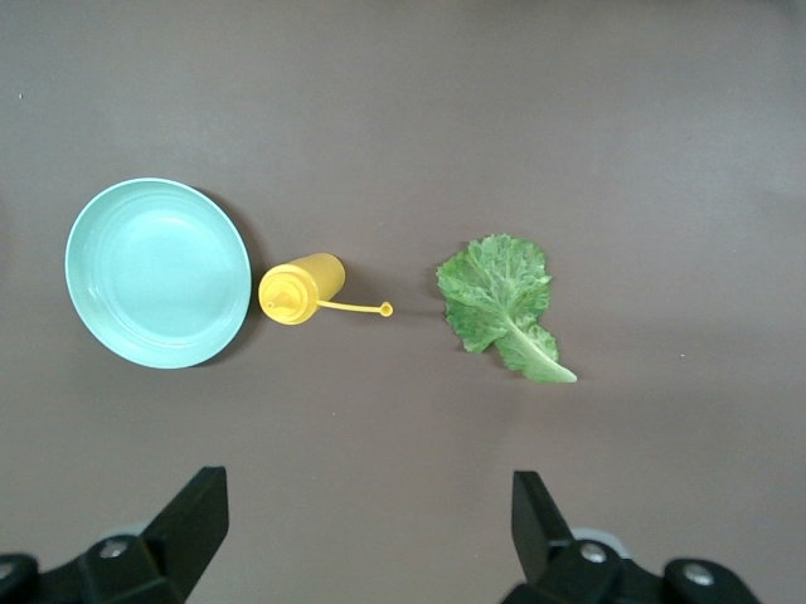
To wedge a folded napkin into the gap between the green lettuce leaf and the yellow squeeze bottle seen at column 300, row 286, which side of the yellow squeeze bottle seen at column 300, row 286 should it go against, from the camera's view: left or right? Format: JSON

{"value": "right"}

Which side of the yellow squeeze bottle seen at column 300, row 286, left or right from the camera's view, is farther from the green lettuce leaf for a hand to reach in? Format: JSON

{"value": "left"}

